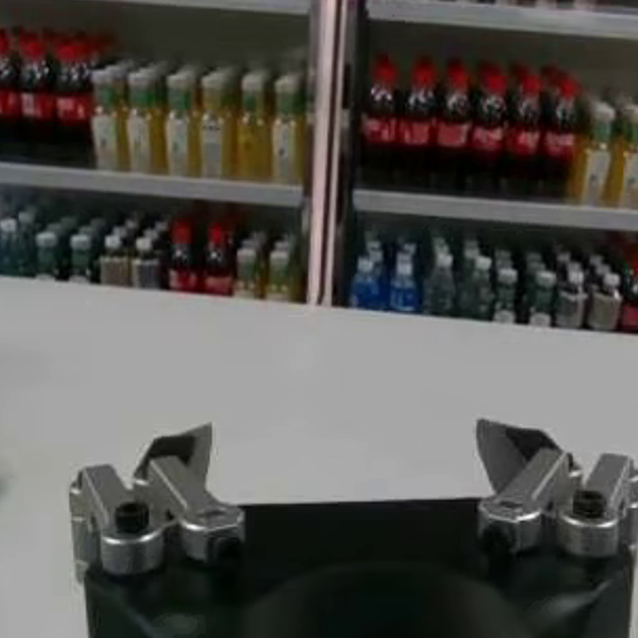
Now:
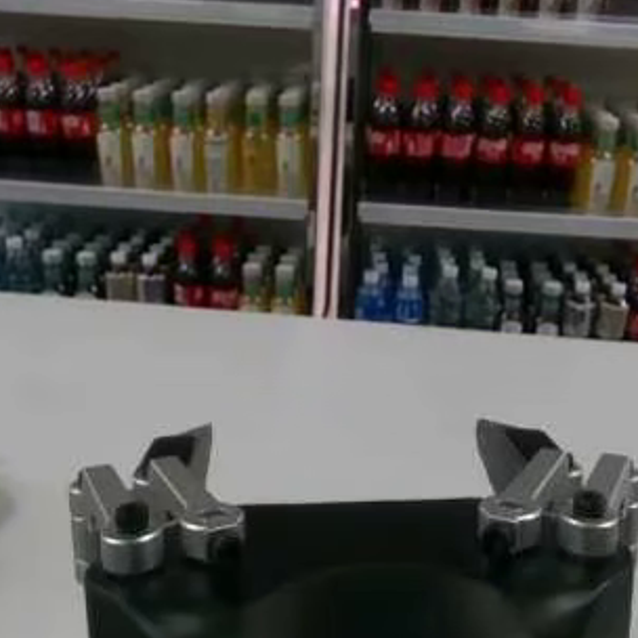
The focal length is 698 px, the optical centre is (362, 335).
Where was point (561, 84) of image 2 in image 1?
[558, 74]
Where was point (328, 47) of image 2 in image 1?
[325, 33]
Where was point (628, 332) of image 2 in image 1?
[620, 324]
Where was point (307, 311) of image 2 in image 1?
[301, 299]
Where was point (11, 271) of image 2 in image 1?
[5, 255]
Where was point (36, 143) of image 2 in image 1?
[31, 126]
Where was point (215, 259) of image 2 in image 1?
[209, 244]
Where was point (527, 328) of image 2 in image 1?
[520, 318]
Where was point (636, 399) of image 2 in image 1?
[623, 390]
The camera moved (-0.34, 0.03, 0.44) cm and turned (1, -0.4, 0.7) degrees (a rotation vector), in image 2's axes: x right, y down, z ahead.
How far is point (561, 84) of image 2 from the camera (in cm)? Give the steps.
In image 1: (558, 74)
Lens distortion: small
Without the rotation = (558, 74) rotated by (-1, 0.4, -0.7) degrees = (559, 85)
Parallax in x = 559 - 561 = -2 px, too small to triangulate
Depth: about 146.9 cm
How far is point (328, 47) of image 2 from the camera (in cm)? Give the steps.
In image 1: (325, 33)
Lens distortion: small
Without the rotation = (325, 33) rotated by (-1, 0.4, -0.7) degrees = (327, 48)
Parallax in x = 327 - 328 = -1 px, too small to triangulate
Depth: about 121.5 cm
